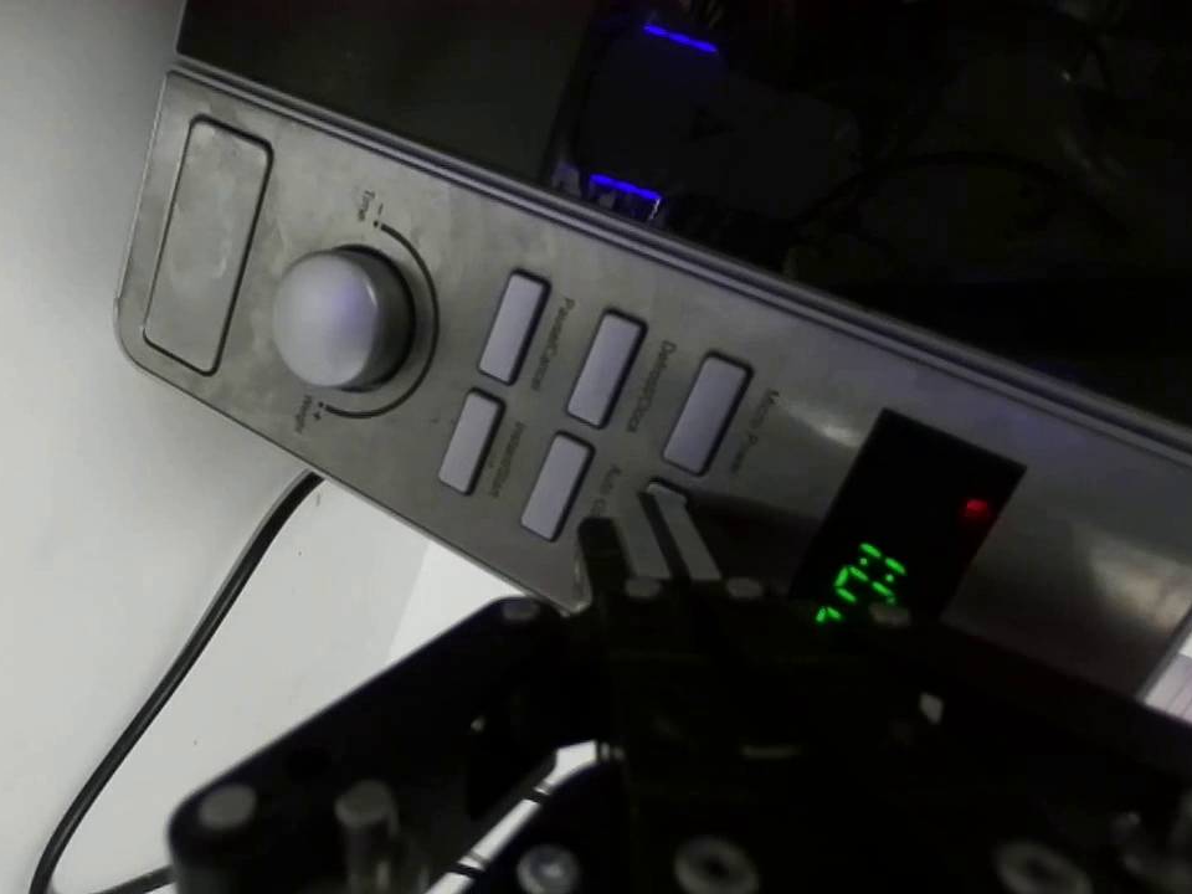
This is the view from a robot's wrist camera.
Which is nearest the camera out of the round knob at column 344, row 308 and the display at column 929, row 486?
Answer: I'd say the display.
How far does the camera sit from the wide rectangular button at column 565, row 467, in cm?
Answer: 17.5 cm.
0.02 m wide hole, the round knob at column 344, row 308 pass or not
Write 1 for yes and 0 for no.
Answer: 0
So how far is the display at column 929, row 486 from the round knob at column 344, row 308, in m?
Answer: Roughly 0.118 m in a straight line.
